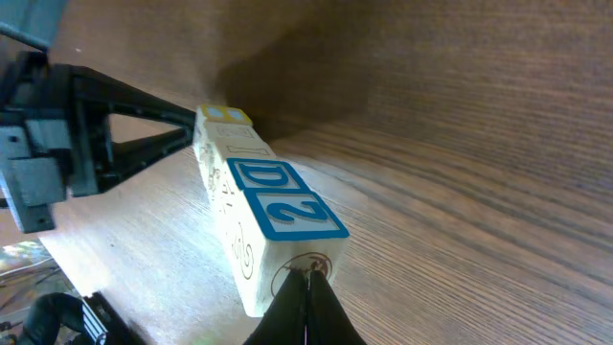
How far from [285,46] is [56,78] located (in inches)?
5.01

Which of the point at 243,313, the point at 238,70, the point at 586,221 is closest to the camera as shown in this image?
the point at 586,221

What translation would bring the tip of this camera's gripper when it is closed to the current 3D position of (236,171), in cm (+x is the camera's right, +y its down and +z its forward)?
(-2.7, -3.5, 2.8)

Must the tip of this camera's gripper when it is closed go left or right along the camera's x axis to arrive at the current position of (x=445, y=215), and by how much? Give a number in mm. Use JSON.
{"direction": "right", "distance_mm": 67}

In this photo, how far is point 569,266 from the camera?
0.393 feet

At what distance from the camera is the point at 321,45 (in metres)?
0.175

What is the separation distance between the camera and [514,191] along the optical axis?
0.127m

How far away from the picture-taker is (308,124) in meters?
0.188

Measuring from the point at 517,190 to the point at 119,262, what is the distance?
0.450 meters

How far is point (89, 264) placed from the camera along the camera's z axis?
19.17 inches

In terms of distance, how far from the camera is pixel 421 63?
0.469 feet

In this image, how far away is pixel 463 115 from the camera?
0.135 meters

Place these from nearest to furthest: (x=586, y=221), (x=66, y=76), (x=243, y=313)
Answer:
(x=586, y=221)
(x=66, y=76)
(x=243, y=313)

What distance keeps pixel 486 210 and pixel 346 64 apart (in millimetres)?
99

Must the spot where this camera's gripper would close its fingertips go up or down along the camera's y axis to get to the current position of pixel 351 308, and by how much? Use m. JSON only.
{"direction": "down", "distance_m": 0.048}

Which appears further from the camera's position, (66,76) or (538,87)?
(66,76)

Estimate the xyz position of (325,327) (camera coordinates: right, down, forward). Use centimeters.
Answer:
(0.4, 3.0, 6.0)

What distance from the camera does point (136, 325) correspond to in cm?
40.4

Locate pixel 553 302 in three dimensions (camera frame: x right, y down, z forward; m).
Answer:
(0.101, 0.053, 0.124)

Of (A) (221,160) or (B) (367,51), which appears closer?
(A) (221,160)

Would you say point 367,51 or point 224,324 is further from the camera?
point 224,324

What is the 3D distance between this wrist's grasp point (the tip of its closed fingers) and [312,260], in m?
0.008

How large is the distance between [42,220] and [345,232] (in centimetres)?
15.1

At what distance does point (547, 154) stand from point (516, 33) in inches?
1.92

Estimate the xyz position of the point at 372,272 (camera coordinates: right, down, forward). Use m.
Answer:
(0.039, 0.057, 0.175)

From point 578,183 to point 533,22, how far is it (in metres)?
0.063

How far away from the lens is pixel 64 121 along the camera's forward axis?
5.50 inches
